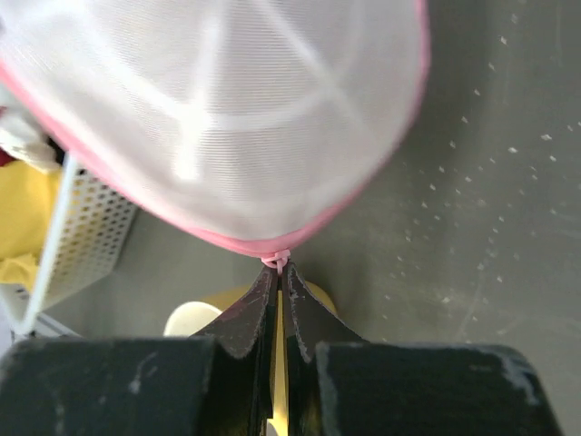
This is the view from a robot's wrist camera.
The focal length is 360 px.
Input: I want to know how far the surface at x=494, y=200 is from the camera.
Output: About 200mm from the camera.
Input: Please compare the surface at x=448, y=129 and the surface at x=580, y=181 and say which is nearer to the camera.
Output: The surface at x=580, y=181, it seems.
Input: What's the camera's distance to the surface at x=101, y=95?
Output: Close to 105mm.
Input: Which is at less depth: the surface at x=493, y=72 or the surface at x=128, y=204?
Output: Should be the surface at x=493, y=72.
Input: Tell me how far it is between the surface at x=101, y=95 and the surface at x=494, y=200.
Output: About 198mm.
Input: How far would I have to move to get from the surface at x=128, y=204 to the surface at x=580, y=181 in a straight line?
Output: Just about 364mm.
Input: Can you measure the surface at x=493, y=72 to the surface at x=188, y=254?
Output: Roughly 293mm.
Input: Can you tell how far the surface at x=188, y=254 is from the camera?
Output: Estimated at 357mm.
